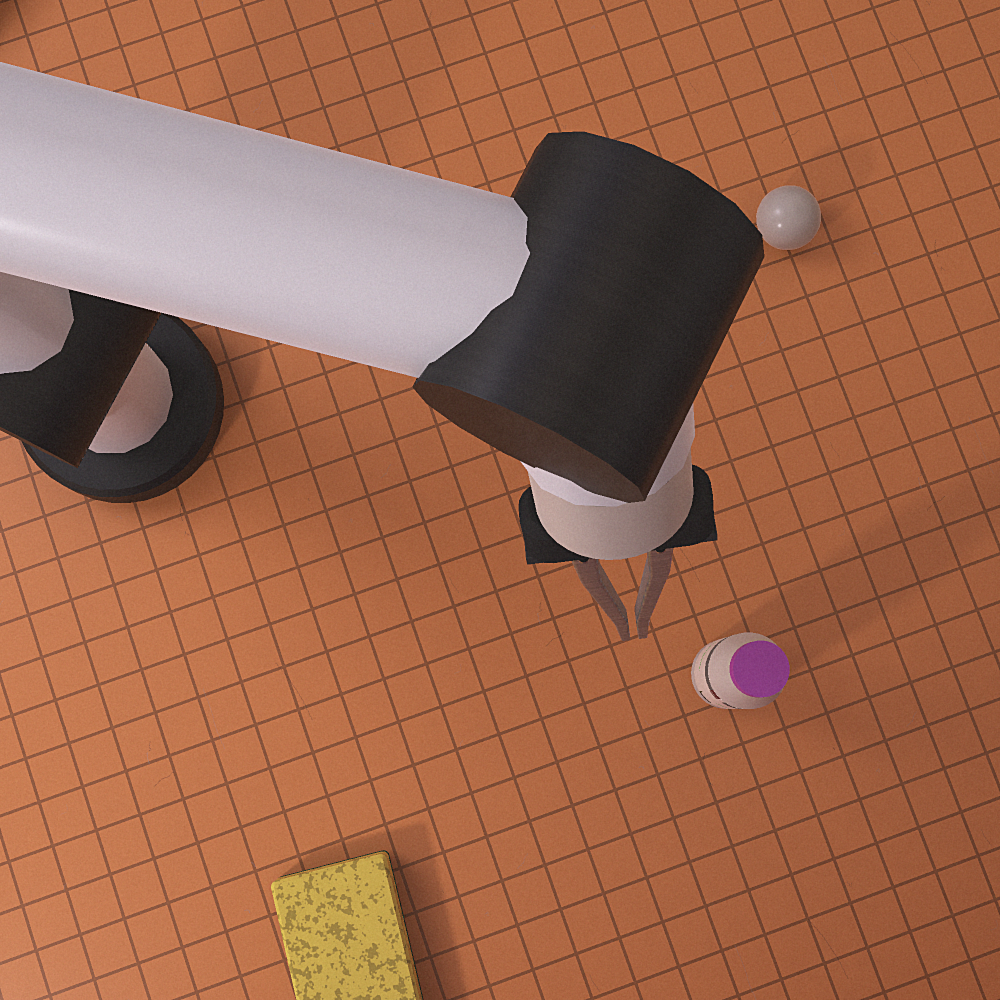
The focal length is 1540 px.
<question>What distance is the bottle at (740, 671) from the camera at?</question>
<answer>about 0.81 m</answer>
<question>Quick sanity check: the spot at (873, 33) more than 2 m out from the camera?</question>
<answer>no</answer>
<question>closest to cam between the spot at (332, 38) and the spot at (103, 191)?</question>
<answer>the spot at (103, 191)</answer>
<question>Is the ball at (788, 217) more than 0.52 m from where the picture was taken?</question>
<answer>yes</answer>
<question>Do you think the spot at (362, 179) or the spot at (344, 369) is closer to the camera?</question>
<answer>the spot at (362, 179)</answer>
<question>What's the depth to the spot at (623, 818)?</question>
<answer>about 0.93 m</answer>
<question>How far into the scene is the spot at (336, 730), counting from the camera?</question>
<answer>about 0.93 m</answer>
